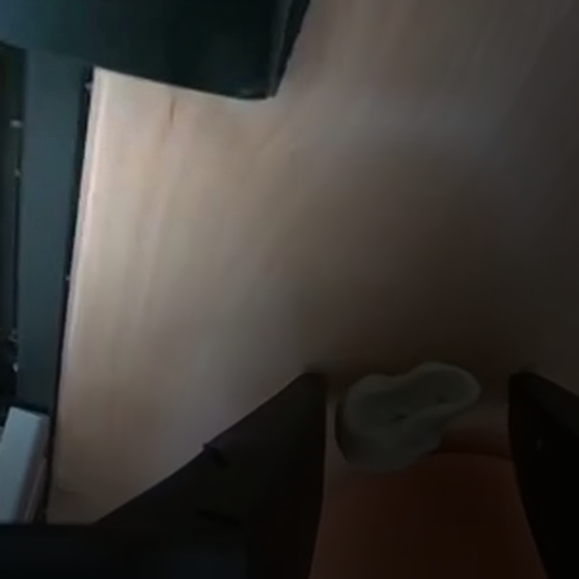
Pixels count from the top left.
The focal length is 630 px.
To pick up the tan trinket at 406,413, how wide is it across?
24 mm.
